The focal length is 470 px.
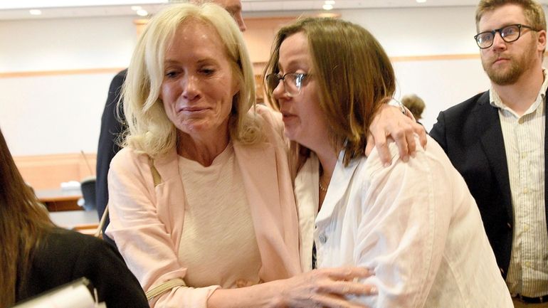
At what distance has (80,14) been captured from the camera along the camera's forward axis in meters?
8.09

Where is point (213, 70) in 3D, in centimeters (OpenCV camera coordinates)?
(-17, -24, 134)

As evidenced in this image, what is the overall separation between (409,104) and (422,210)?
13.1 feet

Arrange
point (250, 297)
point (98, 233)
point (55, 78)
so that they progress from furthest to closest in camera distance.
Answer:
1. point (55, 78)
2. point (98, 233)
3. point (250, 297)

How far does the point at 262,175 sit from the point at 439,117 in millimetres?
1167

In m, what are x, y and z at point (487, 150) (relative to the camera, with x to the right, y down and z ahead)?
(0.91, -0.02, 2.00)

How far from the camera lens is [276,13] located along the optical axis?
7.88 m

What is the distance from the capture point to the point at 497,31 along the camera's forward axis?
2.07m

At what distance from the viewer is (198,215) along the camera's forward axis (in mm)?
1364

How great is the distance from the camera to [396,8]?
8273 mm

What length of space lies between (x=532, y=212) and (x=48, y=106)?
27.5 ft

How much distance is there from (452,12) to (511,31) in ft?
22.8

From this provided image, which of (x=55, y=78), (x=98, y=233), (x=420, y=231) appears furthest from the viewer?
(x=55, y=78)

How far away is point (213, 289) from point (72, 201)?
15.3 feet

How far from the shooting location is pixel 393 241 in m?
1.05

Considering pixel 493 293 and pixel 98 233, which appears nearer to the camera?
pixel 493 293

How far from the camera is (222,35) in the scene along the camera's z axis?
1.36 m

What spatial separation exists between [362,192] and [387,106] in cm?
28

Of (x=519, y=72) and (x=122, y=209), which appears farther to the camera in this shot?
(x=519, y=72)

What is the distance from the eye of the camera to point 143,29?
53.4 inches

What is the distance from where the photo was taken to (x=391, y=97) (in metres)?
1.35

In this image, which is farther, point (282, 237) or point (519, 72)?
point (519, 72)

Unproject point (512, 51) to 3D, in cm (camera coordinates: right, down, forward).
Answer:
(103, -44, 204)
